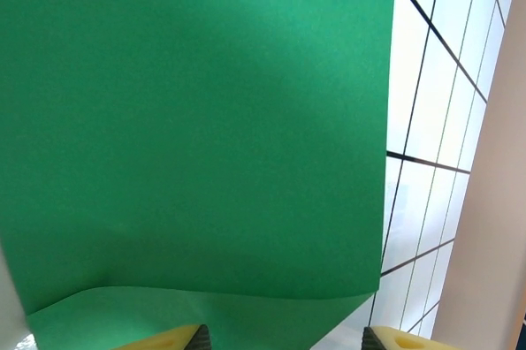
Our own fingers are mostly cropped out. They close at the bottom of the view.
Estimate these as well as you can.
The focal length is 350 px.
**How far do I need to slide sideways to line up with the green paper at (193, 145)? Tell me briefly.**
Probably 3.1 centimeters to the left.

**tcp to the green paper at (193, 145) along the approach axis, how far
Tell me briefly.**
4.5 centimeters along the approach axis.

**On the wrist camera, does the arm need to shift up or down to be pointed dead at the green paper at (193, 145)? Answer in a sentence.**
It's up.

